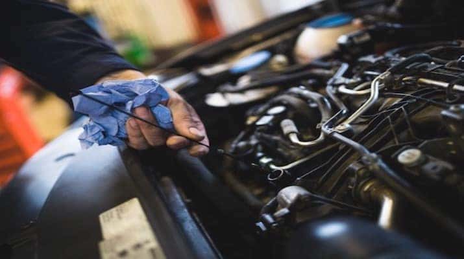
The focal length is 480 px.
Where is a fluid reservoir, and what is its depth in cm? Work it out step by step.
Pixel: (322, 36)
Edges: (294, 56), (350, 15)
Size in pixels = √((350 − 294)² + (56 − 15)²) = 69 px
True size ≈ 15.5 cm
Distance = focal length × true size / size in pixels = 480 × 15.5 / 69 = 107.8 cm
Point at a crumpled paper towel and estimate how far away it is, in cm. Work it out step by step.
Pixel: (124, 100)
Edges: (84, 125), (167, 94)
Size in pixels = √((167 − 84)² + (125 − 94)²) = 89 px
True size ≈ 14.2 cm
Distance = focal length × true size / size in pixels = 480 × 14.2 / 89 = 76.6 cm
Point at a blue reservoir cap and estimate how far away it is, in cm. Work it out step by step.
Pixel: (331, 21)
Edges: (307, 24), (352, 17)
Size in pixels = √((352 − 307)² + (24 − 17)²) = 46 px
True size ≈ 10.4 cm
Distance = focal length × true size / size in pixels = 480 × 10.4 / 46 = 108.5 cm
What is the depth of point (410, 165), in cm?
54.6
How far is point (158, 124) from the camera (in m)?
0.77
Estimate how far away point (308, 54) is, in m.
1.08
